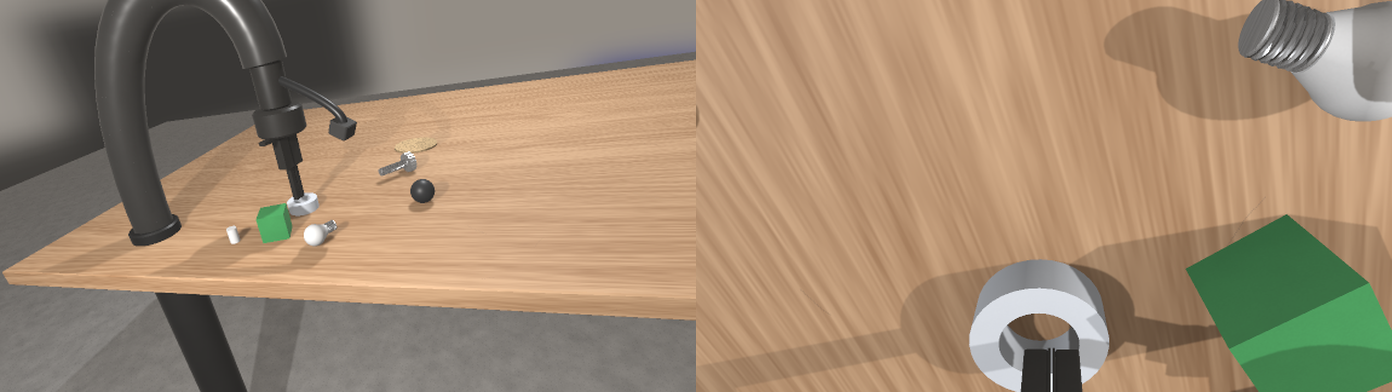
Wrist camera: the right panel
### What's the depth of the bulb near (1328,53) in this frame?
~10.7 cm.

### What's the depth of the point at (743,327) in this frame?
~18.0 cm.

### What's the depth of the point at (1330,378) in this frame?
~13.1 cm.

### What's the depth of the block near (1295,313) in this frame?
~12.1 cm.

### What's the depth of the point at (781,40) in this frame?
~13.1 cm.

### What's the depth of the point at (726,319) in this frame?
~17.9 cm.

